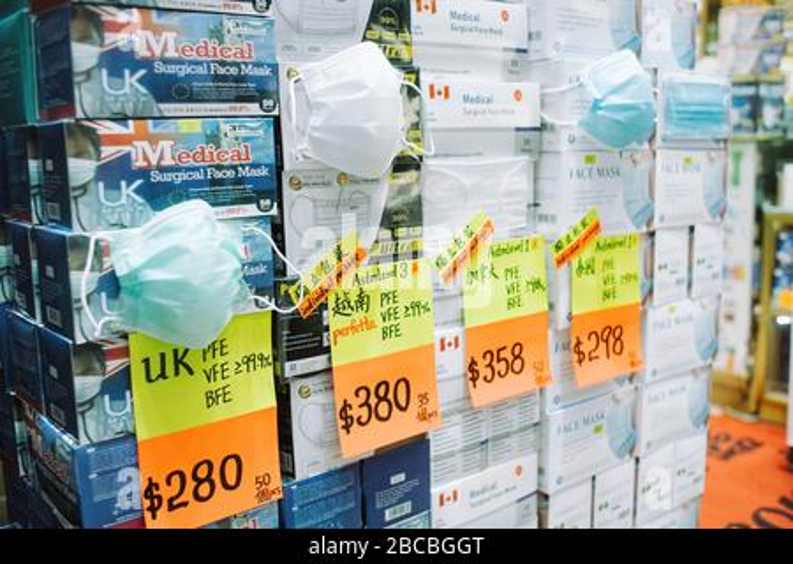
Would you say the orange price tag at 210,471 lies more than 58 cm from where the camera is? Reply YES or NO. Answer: YES
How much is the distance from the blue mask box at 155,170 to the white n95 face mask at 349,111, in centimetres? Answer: 17.3
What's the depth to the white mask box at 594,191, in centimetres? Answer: 127.2
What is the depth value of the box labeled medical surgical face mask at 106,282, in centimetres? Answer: 93.8
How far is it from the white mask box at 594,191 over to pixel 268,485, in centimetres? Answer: 48.4
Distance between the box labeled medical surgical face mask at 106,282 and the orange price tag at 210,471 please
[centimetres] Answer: 19.2
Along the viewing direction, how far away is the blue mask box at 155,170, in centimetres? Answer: 94.9
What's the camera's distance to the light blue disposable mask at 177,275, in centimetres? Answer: 91.4
